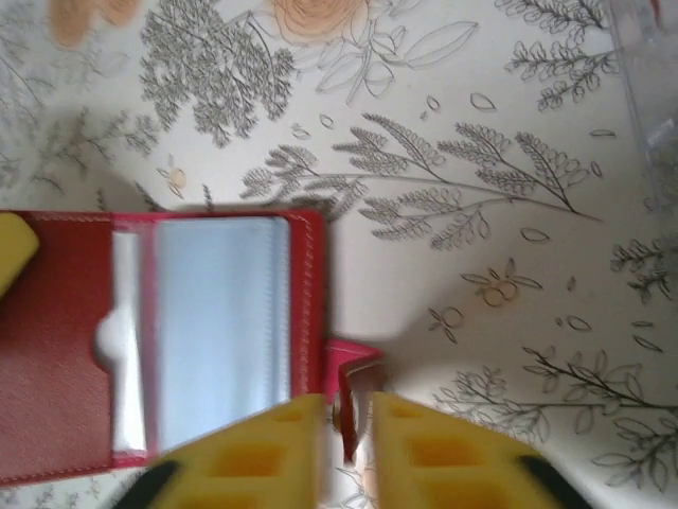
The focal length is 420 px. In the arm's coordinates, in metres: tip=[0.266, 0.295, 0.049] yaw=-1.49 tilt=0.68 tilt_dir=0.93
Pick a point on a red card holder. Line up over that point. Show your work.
Red card holder: at (55, 386)
Spot straight below the gripper: (405, 373)
Offset right in the image ≈ -0.123 m
Offset up in the image ≈ -0.013 m
Image right, in the arm's axes = (cos(yaw), sin(yaw)) = (cos(-1.49), sin(-1.49)) = (0.081, -0.997)
Image up, in the arm's axes = (-sin(yaw), cos(yaw)) = (0.997, 0.081)
Move = offset right * image right + offset up * image up = -0.123 * (0.081, -0.997) + (-0.013) * (0.997, 0.081) = (-0.023, 0.122) m
Target = tip + move = (0.266, 0.295) + (-0.023, 0.122) = (0.243, 0.417) m
Length of the move = sqrt((-0.023)^2 + 0.122^2) = 0.124 m
Lined up already (within 0.02 m)? 0.124 >= 0.02, so no
